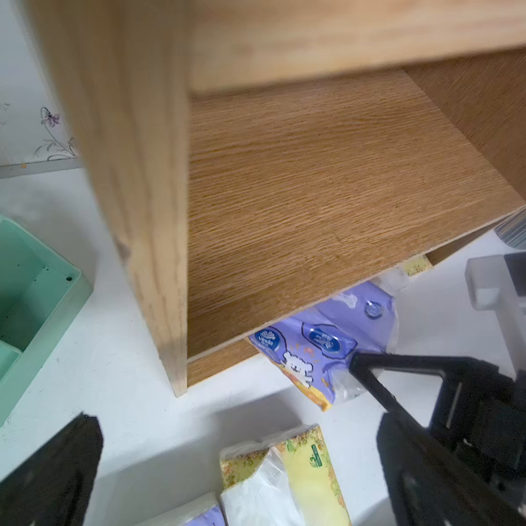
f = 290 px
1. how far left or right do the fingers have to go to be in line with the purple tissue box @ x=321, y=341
6.9 centimetres right.
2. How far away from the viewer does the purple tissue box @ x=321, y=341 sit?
~25.4 centimetres.
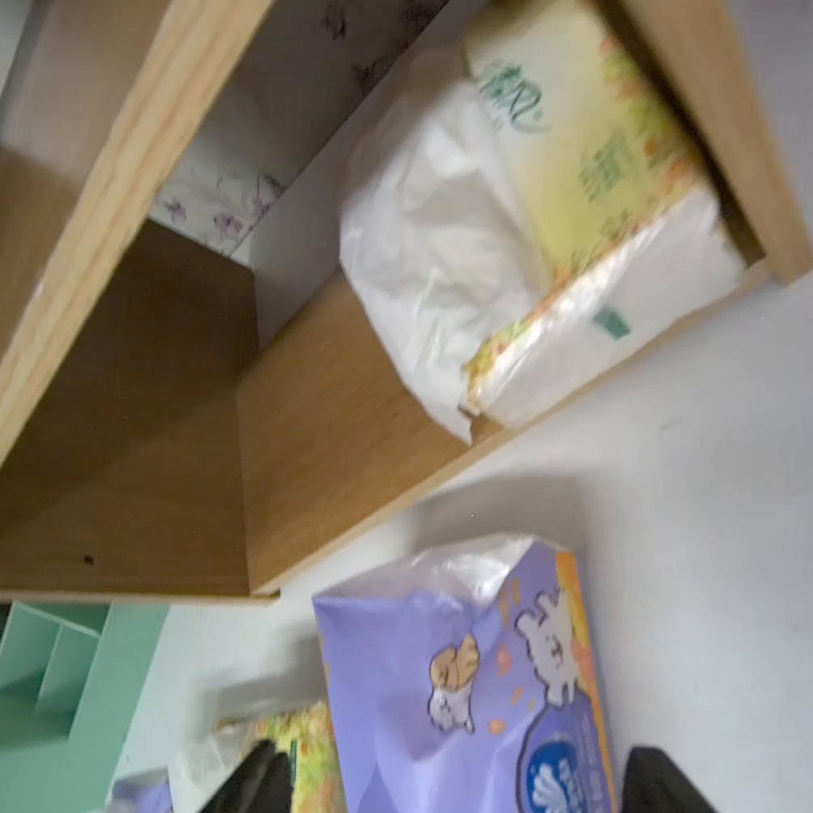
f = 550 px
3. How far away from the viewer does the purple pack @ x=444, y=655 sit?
~17.8 centimetres.
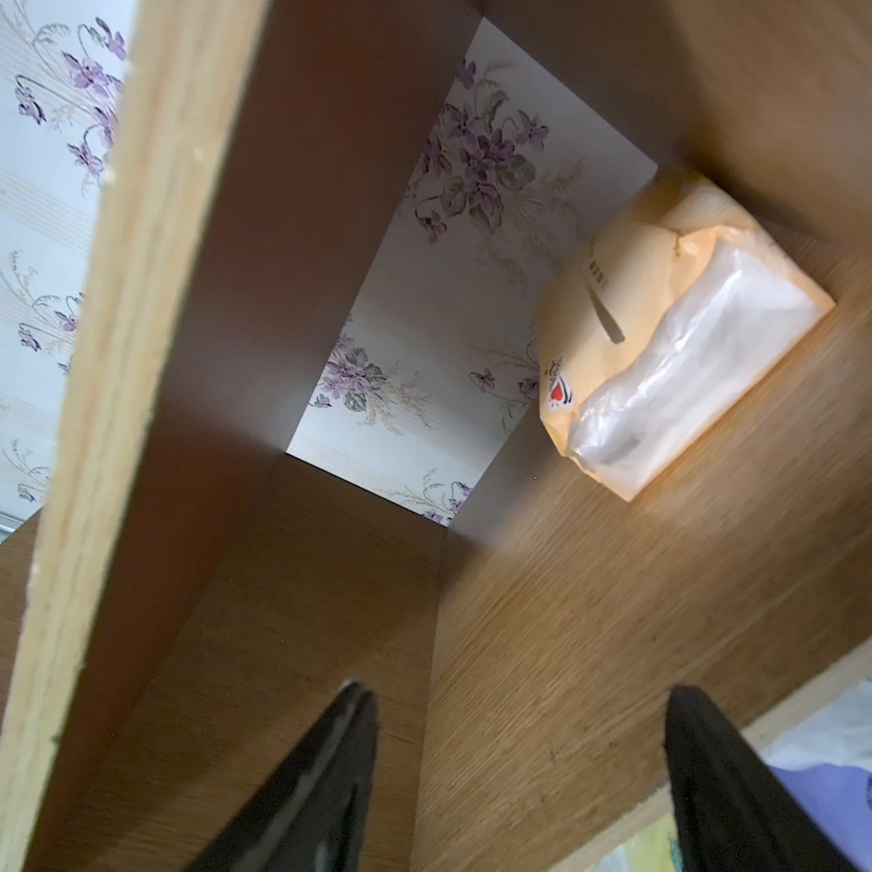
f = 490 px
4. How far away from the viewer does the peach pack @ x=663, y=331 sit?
~16.0 centimetres.
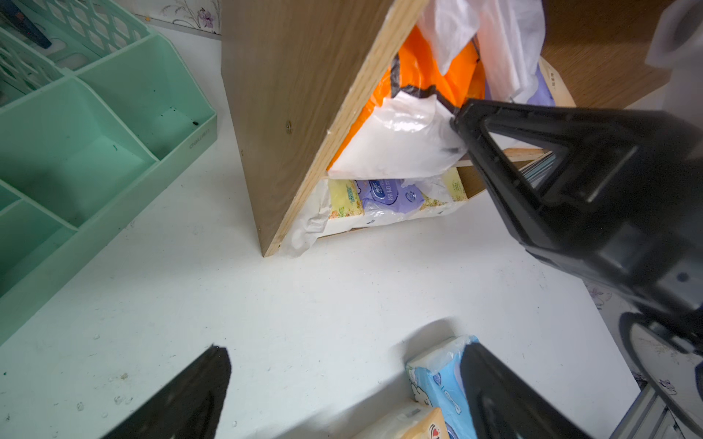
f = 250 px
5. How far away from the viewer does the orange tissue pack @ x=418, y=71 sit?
~13.1 centimetres.
